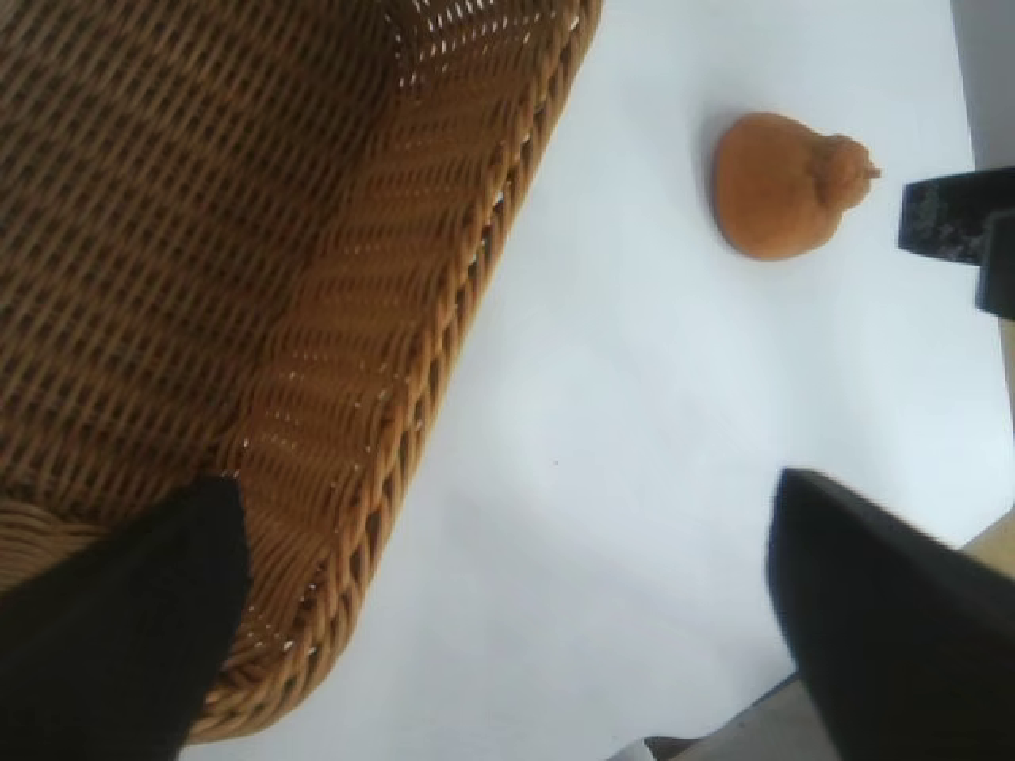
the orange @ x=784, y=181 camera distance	439 millimetres
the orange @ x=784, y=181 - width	76 millimetres
